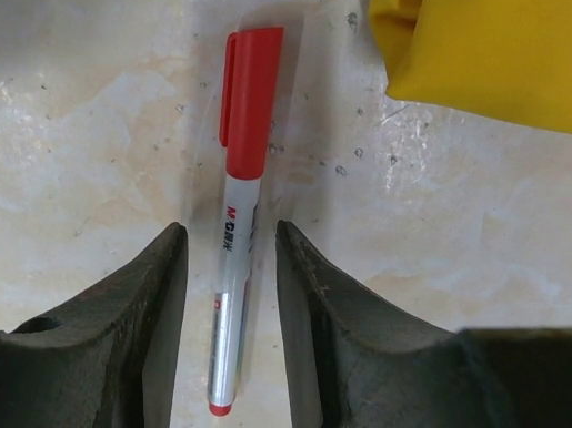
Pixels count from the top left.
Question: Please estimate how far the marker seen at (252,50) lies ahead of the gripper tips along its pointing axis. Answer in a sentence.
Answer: Along where the gripper points, the separation between its tips and the marker seen at (252,50) is 0.7 in.

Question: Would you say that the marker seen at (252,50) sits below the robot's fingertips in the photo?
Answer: No.

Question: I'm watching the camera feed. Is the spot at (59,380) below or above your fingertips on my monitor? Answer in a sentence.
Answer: In the camera image, the spot at (59,380) is below the fingertips.

